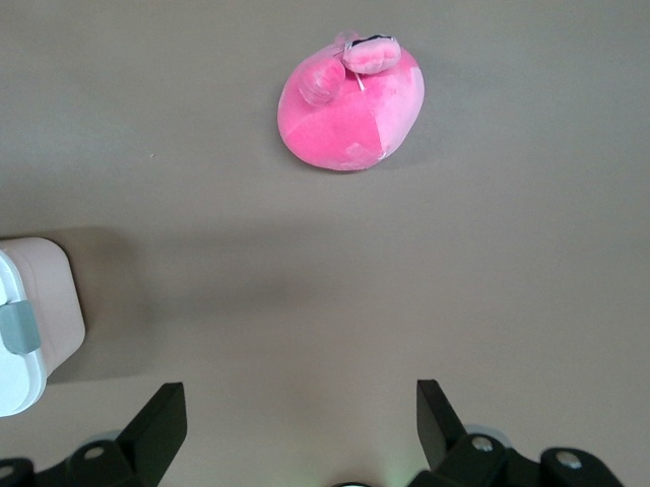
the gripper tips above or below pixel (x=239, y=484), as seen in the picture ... above
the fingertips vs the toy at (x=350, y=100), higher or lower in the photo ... lower
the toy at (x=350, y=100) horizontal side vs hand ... right
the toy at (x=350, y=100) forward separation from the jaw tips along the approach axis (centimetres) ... 28.5
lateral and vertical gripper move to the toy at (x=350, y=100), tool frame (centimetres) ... right 3.9; up 18.5
